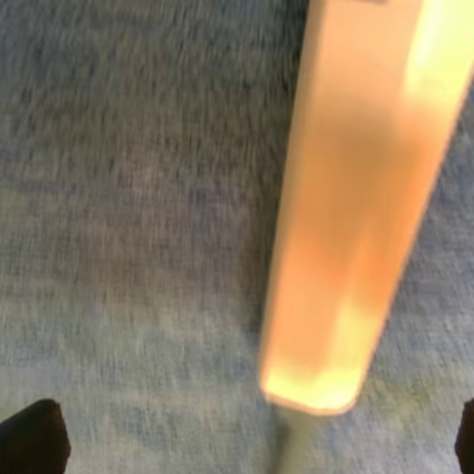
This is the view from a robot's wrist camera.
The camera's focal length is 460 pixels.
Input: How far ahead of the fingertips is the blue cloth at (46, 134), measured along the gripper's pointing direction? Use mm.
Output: Roughly 48 mm.
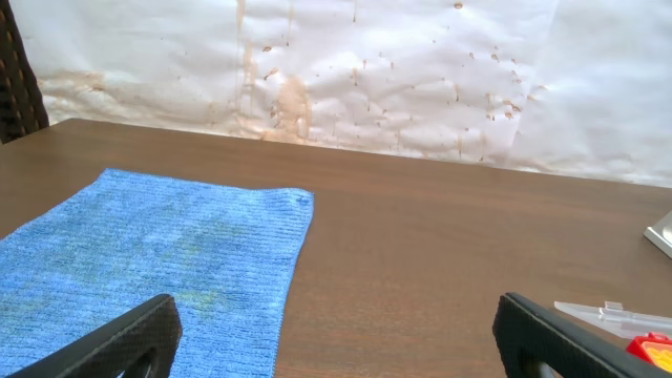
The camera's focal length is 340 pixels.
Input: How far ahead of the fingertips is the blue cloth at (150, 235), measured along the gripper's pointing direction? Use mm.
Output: Roughly 224 mm.
